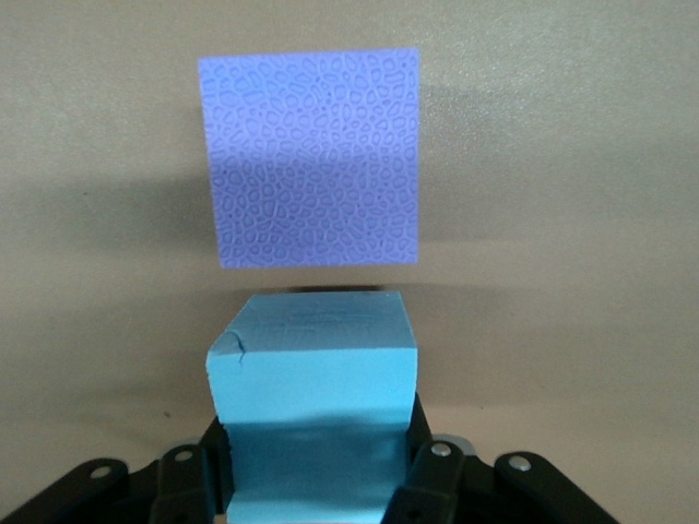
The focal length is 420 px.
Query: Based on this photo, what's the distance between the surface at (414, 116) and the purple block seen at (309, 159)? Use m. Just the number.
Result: 0.031
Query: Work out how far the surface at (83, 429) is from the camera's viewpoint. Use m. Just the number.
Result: 0.217
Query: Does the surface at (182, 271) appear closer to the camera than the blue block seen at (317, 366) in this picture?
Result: no
